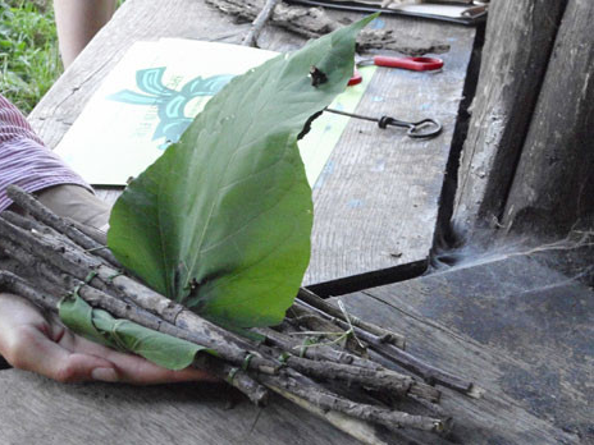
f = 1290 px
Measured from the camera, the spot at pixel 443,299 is 82.1 cm away.
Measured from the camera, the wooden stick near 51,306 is 77.3 cm away.
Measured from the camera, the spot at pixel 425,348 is 77.8 cm away.
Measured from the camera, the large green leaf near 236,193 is 71.0 cm away.
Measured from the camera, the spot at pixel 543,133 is 84.5 cm away.
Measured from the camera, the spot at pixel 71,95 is 113.8 cm away.
